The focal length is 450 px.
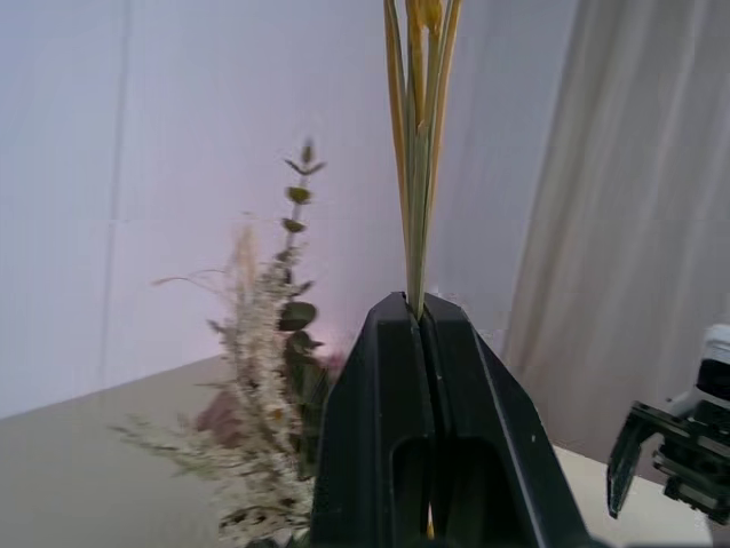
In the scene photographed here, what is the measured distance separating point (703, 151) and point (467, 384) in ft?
4.548

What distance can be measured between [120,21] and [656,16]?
4.037 feet

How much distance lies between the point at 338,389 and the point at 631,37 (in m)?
1.442

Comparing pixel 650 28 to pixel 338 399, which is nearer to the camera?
pixel 338 399

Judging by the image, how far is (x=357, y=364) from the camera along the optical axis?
2.84 inches

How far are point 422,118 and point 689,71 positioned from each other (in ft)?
4.568

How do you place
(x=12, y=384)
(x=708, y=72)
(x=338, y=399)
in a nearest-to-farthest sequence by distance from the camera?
(x=338, y=399)
(x=12, y=384)
(x=708, y=72)

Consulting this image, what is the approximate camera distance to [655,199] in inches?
46.83

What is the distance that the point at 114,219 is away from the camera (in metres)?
0.630

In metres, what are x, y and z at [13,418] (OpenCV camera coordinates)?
(-0.451, 0.185, 0.568)

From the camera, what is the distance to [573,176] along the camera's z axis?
4.196ft

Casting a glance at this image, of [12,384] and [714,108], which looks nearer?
[12,384]

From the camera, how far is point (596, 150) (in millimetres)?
1238

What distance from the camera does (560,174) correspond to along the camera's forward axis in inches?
51.04

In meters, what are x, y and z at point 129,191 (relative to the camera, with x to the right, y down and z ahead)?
(-0.335, -0.118, 0.638)

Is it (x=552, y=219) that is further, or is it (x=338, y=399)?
(x=552, y=219)

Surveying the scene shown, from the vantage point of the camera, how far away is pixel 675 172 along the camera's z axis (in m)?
1.157

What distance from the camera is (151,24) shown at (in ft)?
2.008

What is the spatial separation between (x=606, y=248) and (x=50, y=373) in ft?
4.309

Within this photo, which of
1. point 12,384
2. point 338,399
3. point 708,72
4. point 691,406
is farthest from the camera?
point 708,72

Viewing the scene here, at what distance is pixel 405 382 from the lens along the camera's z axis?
6.6 cm

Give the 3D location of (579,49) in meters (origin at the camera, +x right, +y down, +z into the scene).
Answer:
(0.588, -0.616, 1.222)

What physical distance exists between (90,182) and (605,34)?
1276 millimetres
